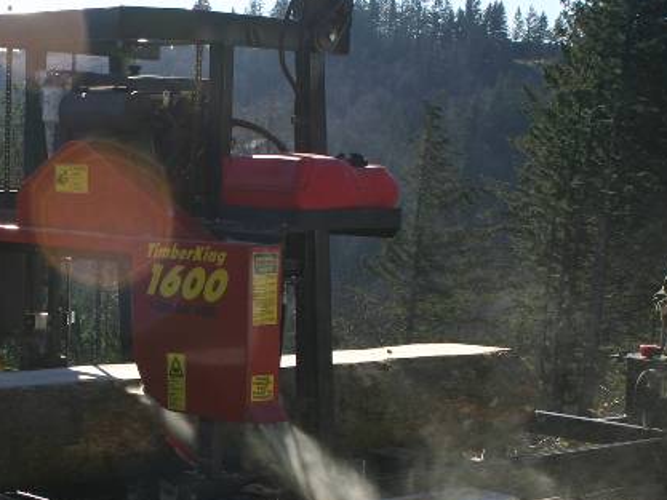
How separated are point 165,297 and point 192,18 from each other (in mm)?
1334

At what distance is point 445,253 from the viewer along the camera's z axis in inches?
1848

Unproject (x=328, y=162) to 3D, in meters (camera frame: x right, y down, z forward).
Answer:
(-0.03, -0.40, 6.26)

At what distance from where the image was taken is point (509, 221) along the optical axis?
4106 cm

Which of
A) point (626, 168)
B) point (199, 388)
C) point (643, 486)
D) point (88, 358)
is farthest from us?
point (88, 358)

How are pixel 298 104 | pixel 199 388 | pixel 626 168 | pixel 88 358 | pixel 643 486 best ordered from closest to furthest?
pixel 199 388
pixel 298 104
pixel 643 486
pixel 626 168
pixel 88 358

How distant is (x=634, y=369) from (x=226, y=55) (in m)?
4.17

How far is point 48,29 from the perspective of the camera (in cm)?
661

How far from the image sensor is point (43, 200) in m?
6.58

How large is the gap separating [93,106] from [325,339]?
5.26 ft

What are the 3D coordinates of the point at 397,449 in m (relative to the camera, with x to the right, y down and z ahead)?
(0.34, 1.07, 7.27)

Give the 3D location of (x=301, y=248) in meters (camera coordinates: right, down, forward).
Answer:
(-0.15, -0.01, 6.31)

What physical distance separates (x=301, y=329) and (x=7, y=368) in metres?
1.56

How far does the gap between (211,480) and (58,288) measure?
166 cm

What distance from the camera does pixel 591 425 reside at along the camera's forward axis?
8566mm

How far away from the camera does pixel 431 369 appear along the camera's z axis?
7850 mm

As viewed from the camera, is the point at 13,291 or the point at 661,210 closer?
the point at 13,291

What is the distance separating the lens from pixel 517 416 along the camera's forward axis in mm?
8370

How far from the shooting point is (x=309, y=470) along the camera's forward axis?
20.6 feet

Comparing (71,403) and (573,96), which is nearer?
(71,403)

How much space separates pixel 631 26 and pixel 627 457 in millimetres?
27978

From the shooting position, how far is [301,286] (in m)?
6.31
